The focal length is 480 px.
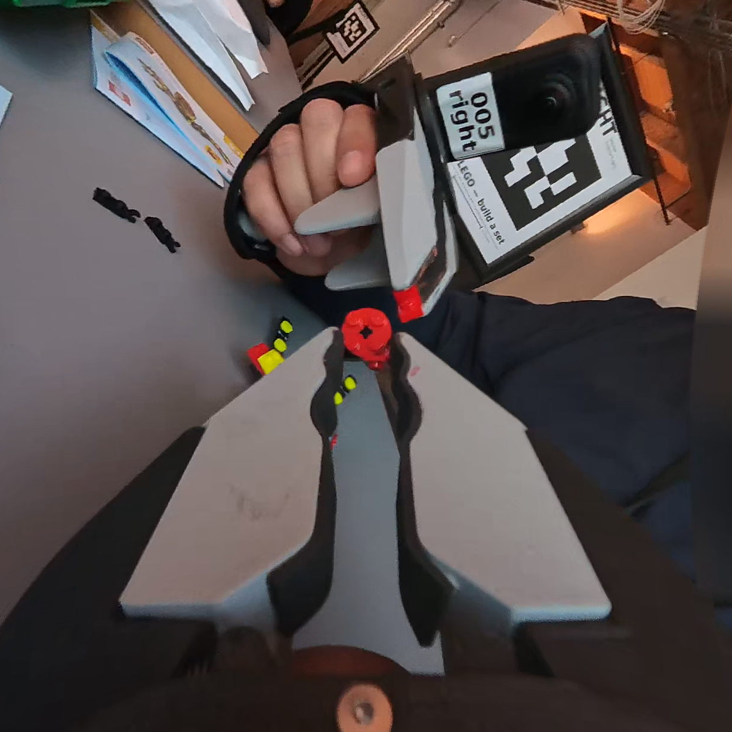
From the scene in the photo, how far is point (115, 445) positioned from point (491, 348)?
1.153 ft

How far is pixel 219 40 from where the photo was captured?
1.471ft

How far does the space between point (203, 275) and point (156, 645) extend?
0.817 ft

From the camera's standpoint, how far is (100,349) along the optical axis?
184 millimetres

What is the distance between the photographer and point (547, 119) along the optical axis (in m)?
0.250

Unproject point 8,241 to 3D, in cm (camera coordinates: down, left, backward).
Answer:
(-4.5, 13.1, -17.9)

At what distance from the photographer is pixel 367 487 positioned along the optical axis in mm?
290

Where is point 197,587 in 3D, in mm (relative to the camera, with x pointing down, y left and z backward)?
(31, 23, -65)

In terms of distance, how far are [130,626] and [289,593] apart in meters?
0.021

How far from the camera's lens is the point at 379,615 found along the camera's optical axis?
0.226 metres

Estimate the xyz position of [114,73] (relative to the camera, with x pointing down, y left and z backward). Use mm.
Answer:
(-205, 177, -347)

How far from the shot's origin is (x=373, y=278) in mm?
210

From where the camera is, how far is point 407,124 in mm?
188

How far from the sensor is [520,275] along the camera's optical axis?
189.80 inches

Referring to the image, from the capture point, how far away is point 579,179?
78.3 cm
